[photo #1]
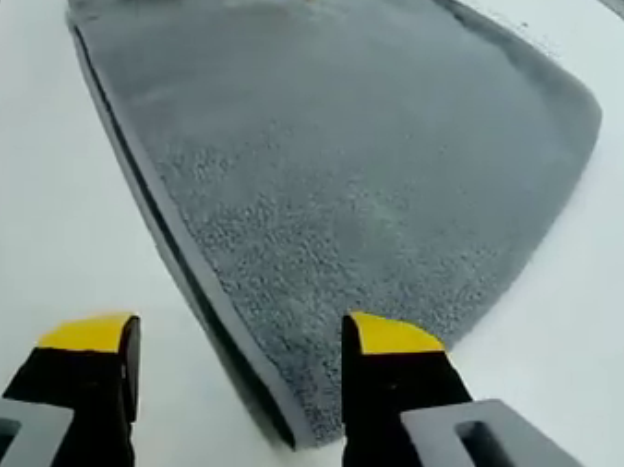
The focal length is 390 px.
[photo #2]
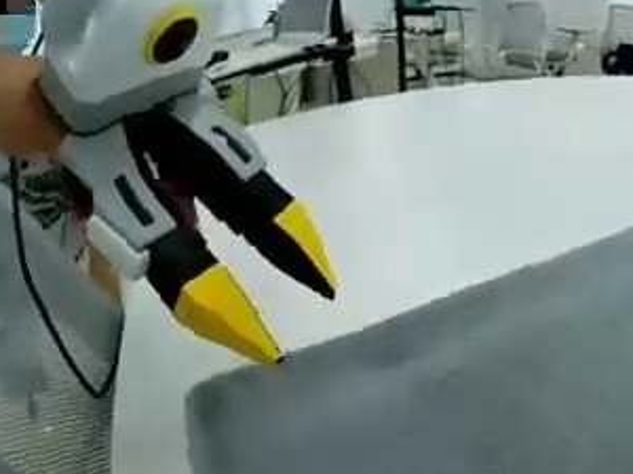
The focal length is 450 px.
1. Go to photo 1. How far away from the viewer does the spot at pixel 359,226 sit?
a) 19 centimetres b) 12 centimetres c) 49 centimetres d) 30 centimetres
a
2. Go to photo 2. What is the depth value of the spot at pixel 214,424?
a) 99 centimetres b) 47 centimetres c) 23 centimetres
c
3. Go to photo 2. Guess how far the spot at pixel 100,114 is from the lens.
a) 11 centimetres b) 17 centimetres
b
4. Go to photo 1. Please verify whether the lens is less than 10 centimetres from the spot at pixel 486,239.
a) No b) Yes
a
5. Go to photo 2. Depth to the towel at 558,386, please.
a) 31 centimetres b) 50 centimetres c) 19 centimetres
c
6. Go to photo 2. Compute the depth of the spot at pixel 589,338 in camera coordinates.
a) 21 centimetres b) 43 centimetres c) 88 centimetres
a
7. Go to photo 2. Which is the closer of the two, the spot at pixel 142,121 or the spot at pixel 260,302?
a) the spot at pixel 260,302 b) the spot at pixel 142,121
b
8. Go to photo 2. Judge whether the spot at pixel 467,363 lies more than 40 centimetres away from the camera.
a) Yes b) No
b
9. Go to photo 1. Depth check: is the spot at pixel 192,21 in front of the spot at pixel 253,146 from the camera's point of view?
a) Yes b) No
b
